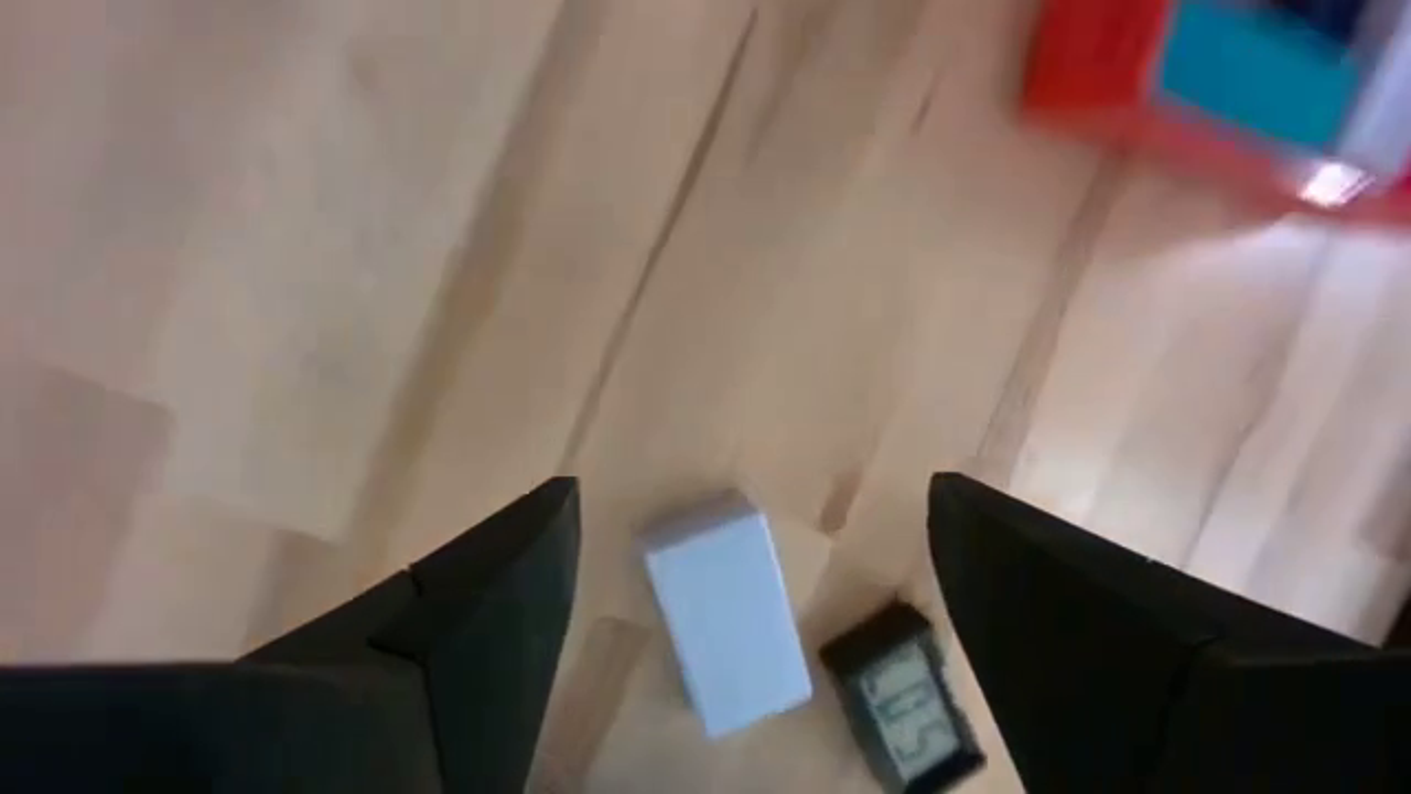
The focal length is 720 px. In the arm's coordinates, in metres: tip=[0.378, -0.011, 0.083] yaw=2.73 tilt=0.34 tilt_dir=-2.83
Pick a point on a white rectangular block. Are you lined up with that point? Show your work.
White rectangular block: at (713, 563)
Going straight down, the gripper lands at: (653, 415)
Error right in the picture ≈ 0.014 m
Error up in the picture ≈ -0.039 m
Picture right, in the arm's axes = (cos(yaw), sin(yaw)) = (cos(2.73), sin(2.73)) = (-0.916, 0.400)
Picture up, in the arm's axes = (-sin(yaw), cos(yaw)) = (-0.400, -0.916)
Move = error right × picture right + error up × picture up = 0.014 × (-0.916, 0.400) + (-0.039) × (-0.400, -0.916) = (0.003, 0.041) m
Goal = tip + move = (0.378, -0.011) + (0.003, 0.041) = (0.381, 0.030) m
Distance to move = √(0.003² + 0.041²) = 0.041 m
Lined up (within 0.02 m)? 0.041 ≥ 0.02, so no
